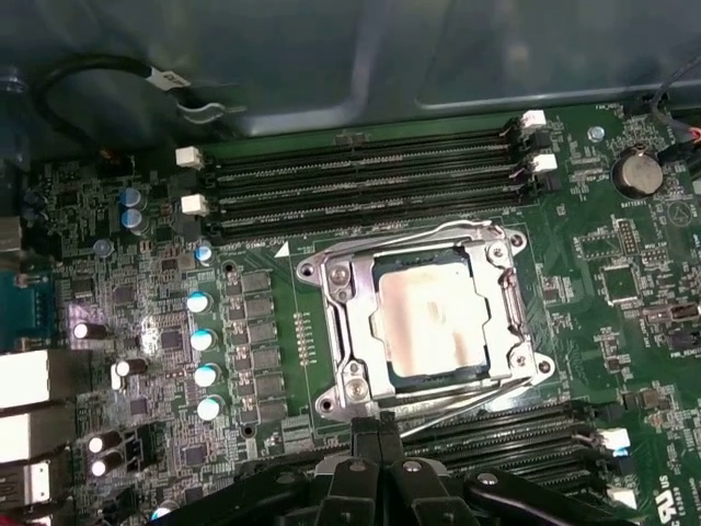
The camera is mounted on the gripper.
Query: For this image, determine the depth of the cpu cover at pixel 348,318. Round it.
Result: 18 centimetres
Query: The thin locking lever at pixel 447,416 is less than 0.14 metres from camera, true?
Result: no
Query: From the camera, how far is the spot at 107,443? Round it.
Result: 16 centimetres
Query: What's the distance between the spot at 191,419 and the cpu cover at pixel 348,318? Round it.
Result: 7 centimetres
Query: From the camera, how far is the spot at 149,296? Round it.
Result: 18 centimetres
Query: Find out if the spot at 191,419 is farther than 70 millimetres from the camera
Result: yes
